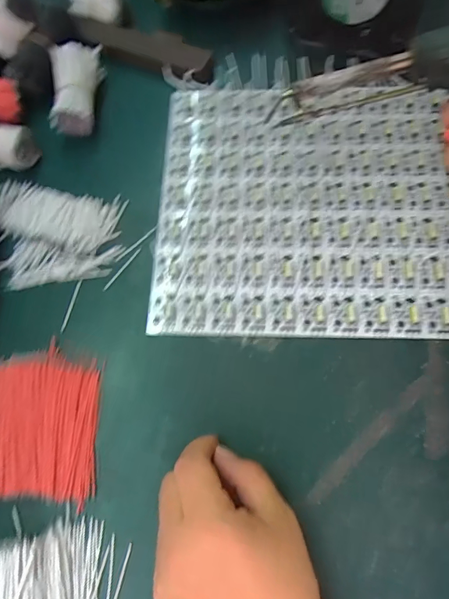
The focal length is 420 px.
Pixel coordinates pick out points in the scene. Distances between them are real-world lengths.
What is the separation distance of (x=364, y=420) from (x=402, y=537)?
0.228 ft

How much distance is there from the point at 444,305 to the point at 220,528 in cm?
22.1

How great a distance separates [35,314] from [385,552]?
0.987 ft

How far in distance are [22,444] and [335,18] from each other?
44.8cm

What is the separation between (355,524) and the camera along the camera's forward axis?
0.254 metres

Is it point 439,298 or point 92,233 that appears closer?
point 439,298

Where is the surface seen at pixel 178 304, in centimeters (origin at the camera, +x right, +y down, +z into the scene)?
(-3.5, 0.4, 31.8)

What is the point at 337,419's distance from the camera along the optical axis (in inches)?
11.07

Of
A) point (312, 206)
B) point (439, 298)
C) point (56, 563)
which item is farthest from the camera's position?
point (312, 206)

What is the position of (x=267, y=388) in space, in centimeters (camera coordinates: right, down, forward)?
(3.0, 6.2, 29.3)

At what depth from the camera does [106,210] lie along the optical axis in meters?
0.355

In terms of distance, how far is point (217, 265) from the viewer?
32.6 centimetres

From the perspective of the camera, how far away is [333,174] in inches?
14.04

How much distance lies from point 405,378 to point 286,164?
0.639 feet

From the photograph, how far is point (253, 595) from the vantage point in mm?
193

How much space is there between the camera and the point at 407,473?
262mm

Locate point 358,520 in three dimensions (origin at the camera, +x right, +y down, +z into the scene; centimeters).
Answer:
(8.2, 13.5, 25.5)

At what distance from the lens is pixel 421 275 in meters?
0.315

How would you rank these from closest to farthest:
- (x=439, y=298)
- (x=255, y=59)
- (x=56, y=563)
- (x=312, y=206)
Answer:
(x=56, y=563) → (x=439, y=298) → (x=312, y=206) → (x=255, y=59)

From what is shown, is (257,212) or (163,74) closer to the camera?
(257,212)

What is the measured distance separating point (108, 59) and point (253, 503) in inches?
16.90

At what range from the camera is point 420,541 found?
0.247 meters

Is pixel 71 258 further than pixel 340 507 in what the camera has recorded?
Yes
